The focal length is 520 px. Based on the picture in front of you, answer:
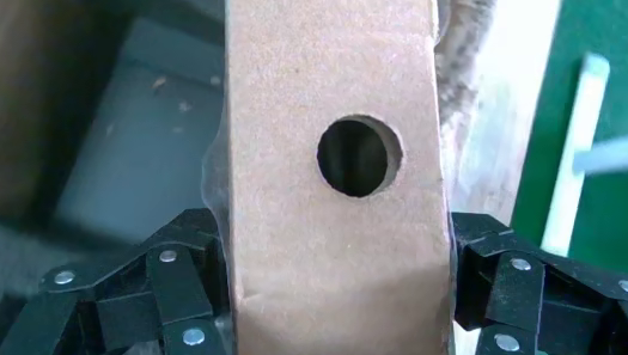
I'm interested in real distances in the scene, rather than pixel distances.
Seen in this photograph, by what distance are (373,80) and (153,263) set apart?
0.064m

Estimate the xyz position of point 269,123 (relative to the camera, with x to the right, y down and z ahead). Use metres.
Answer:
(-0.010, -0.012, 0.116)

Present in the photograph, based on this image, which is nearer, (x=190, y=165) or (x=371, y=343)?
(x=371, y=343)

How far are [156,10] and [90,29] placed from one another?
0.069m

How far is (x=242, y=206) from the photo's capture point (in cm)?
11.3

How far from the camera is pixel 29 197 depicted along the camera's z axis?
451 millimetres

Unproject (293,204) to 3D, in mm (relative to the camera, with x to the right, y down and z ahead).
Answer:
(-5, 6, 115)

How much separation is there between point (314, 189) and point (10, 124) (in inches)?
14.54

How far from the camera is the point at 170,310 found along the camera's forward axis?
0.096m

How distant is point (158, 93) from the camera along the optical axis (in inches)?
19.90

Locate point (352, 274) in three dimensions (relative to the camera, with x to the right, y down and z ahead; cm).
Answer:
(0.8, 2.1, 11.6)

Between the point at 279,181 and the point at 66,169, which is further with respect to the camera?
the point at 66,169

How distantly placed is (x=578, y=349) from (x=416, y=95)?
0.065m

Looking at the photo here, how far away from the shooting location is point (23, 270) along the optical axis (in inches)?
14.76

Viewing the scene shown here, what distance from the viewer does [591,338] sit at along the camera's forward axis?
109 millimetres

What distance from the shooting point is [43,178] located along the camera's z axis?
46.4 centimetres

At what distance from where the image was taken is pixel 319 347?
11.4 cm

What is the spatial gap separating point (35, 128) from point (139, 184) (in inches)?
4.19

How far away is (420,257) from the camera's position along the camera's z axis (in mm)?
118

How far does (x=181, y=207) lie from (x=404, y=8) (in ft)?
1.375

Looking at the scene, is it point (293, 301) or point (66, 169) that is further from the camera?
point (66, 169)
